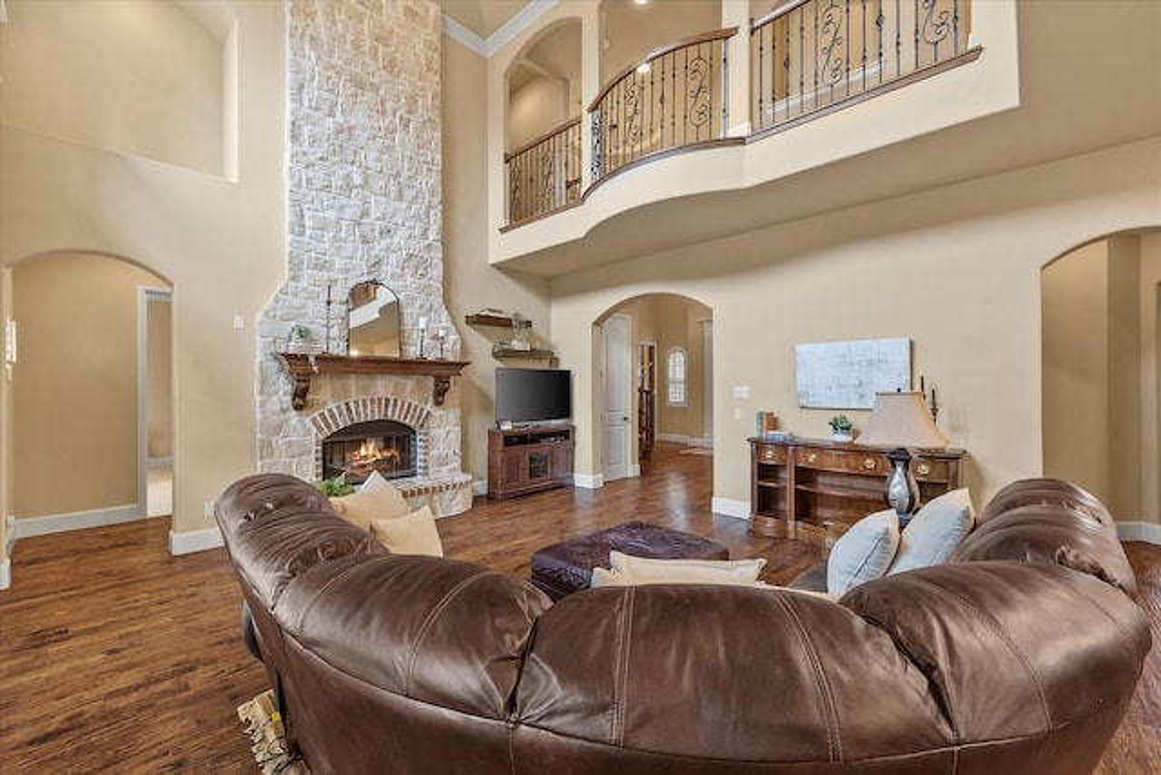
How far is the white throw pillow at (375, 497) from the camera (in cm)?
226.8
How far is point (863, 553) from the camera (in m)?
1.812
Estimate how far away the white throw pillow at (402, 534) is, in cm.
208.4
